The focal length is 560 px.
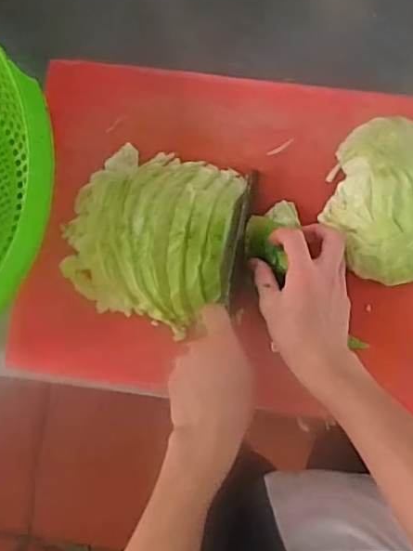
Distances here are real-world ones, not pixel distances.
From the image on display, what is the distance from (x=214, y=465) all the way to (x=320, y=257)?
209 mm

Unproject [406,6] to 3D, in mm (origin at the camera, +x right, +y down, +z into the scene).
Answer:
(283, -383, 796)

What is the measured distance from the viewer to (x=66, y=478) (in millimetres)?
1545

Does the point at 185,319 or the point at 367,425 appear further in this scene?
the point at 185,319

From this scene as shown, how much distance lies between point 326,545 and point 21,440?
1281 mm

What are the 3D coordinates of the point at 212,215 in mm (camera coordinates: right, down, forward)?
(6, -61, 563)

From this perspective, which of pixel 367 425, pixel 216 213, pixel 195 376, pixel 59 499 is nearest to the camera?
pixel 367 425

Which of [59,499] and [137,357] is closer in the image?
[137,357]

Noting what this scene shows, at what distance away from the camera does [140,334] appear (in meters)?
0.630

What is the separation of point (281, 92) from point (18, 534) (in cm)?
148.6

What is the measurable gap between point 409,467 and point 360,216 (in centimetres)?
23.5

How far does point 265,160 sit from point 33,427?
4.002 feet

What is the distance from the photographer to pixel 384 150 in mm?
539

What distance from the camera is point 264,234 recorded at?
1.945ft

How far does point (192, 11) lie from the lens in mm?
650

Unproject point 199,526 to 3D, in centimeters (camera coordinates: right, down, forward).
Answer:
(-0.6, 19.5, 45.3)

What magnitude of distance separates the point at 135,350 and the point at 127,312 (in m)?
0.053

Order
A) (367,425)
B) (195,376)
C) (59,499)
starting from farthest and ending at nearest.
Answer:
(59,499) > (195,376) > (367,425)

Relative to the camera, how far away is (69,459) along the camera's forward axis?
1.544m

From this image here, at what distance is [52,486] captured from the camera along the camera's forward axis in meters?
1.556

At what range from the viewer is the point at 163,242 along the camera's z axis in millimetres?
562

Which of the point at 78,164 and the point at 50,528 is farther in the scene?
the point at 50,528

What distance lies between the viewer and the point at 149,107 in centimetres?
60.9
